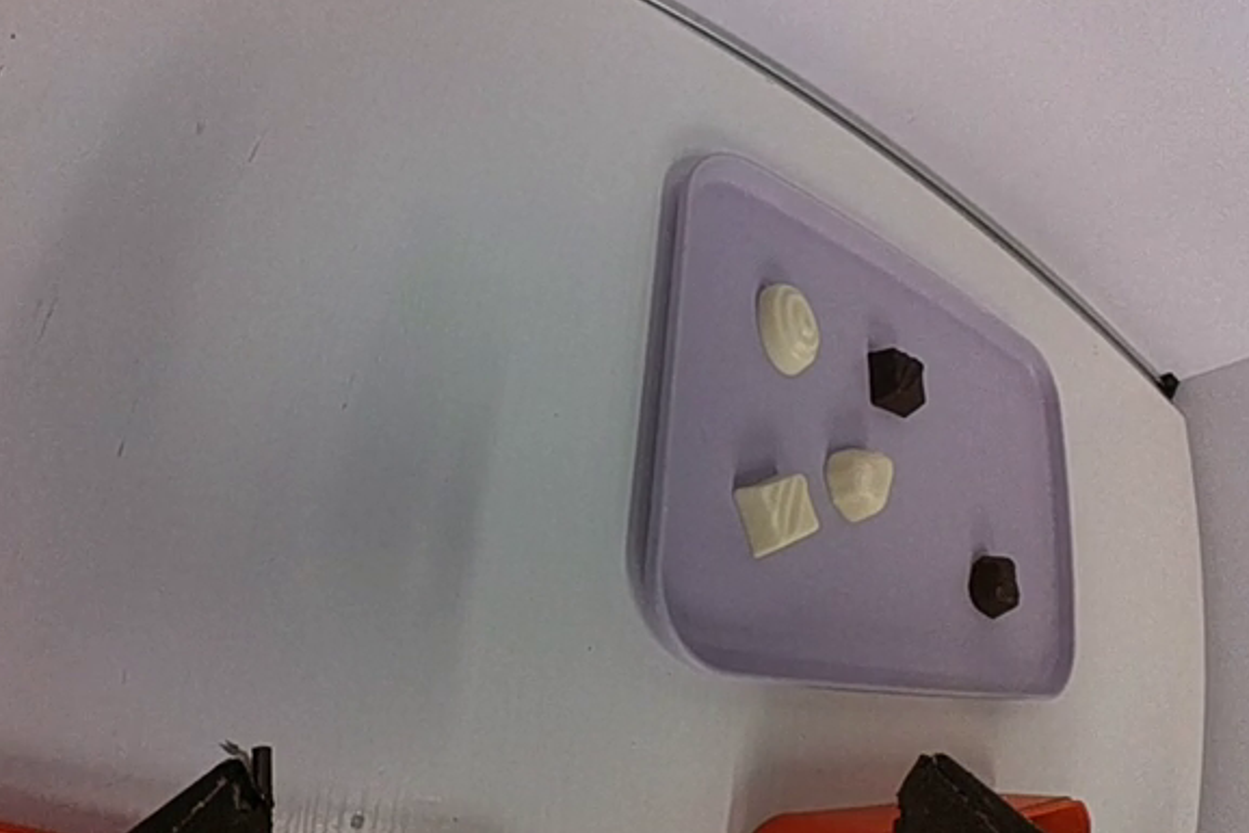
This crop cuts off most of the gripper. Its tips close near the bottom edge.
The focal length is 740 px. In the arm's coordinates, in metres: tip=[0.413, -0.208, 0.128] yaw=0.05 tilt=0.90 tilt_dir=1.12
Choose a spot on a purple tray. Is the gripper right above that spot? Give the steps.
Purple tray: pixel (862, 609)
Spot straight below the gripper: (365, 735)
Offset right in the image ≈ 0.201 m
Offset up in the image ≈ 0.043 m
Image right, in the arm's axes = (cos(yaw), sin(yaw)) = (cos(0.05), sin(0.05)) = (0.999, 0.050)
Image up, in the arm's axes = (-sin(yaw), cos(yaw)) = (-0.050, 0.999)
Move = offset right × image right + offset up × image up = 0.201 × (0.999, 0.050) + 0.043 × (-0.050, 0.999) = (0.199, 0.053) m
Goal = tip + move = (0.413, -0.208) + (0.199, 0.053) = (0.612, -0.155) m
Length of the move = √(0.199² + 0.053²) = 0.206 m
Lined up (within 0.02 m)? 0.206 ≥ 0.02, so no
